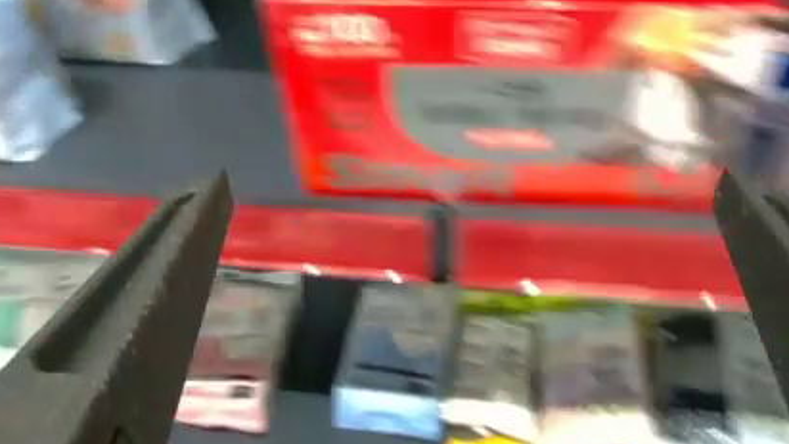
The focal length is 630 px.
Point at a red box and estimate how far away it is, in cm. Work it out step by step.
Position in the image: (506, 75)
Edges: (277, 74), (771, 80)
Size in pixels = √((771 - 277)² + (80 - 74)²) = 494 px
Real size ≈ 23.3 cm
Distance from the camera = focal length · real size / size in pixels = 630 · 23.3 / 494 = 29.7 cm
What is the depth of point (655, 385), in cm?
61.8
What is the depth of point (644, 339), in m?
0.655
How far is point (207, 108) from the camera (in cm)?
44.1
